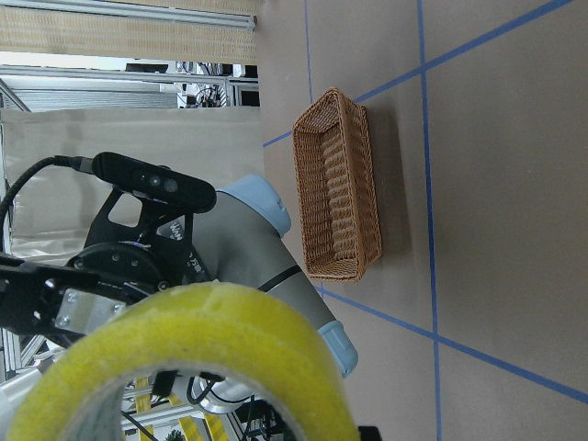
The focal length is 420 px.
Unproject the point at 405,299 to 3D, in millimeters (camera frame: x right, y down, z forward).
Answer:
(182, 133, 694)

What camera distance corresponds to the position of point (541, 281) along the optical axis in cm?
45.8

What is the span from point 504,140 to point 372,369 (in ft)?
1.65

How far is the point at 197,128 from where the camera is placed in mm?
1845

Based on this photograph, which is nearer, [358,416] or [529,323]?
[529,323]

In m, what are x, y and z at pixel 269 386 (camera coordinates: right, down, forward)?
(-0.005, 0.037, 0.093)

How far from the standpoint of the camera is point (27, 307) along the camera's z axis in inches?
9.41

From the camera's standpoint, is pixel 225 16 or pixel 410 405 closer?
pixel 410 405

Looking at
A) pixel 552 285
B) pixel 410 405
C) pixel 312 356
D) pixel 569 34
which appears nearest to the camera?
pixel 312 356

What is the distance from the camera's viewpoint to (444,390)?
0.62 metres

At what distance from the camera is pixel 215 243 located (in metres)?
0.41

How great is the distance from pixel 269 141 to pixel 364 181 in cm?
62.0

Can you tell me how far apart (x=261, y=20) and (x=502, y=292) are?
1102 mm

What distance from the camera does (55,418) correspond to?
96 millimetres

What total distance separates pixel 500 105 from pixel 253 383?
500mm

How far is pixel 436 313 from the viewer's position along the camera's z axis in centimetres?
62.4

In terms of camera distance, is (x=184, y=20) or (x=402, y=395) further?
(x=184, y=20)

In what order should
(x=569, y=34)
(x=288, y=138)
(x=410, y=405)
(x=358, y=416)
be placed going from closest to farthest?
(x=569, y=34), (x=410, y=405), (x=358, y=416), (x=288, y=138)

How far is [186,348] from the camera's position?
0.10 meters

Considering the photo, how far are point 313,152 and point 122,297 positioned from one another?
0.70 metres

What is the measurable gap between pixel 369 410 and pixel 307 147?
553mm

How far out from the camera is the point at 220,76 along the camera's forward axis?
196.0 cm

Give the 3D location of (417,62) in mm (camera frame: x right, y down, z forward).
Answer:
(182, -230, 625)
